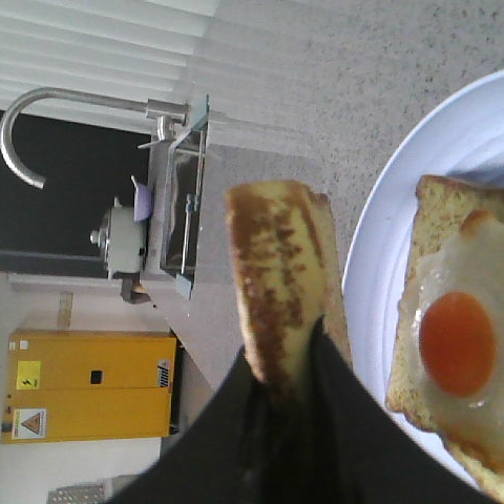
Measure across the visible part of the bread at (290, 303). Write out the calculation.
Physical span ~ 4.5 cm
Edge pixels: (275, 181), (301, 390)
Span in the image = sqrt((301 - 275)**2 + (390 - 181)**2) = 211 px
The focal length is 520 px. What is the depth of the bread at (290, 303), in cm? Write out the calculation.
Depth = focal length * physical span / span in the image = 520 * 4.5 / 211 = 11.1 cm
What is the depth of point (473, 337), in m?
0.19
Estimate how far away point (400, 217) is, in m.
0.28
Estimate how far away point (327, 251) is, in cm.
13.4
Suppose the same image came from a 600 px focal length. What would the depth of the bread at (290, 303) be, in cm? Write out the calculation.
Depth = focal length * physical span / span in the image = 600 * 4.5 / 211 = 12.8 cm
